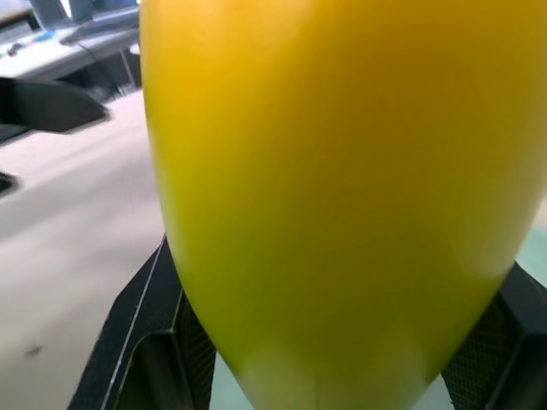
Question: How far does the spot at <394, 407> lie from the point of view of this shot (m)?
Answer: The camera is 0.067 meters from the spot at <394, 407>.

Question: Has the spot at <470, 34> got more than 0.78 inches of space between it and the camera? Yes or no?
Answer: yes

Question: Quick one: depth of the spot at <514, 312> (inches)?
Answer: Approximately 2.5 inches.

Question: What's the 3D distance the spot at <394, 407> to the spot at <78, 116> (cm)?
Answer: The distance is about 22.3 centimeters.

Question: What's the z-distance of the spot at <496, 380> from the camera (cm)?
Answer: Looks like 6.4 centimeters.

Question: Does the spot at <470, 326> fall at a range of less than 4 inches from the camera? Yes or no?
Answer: yes

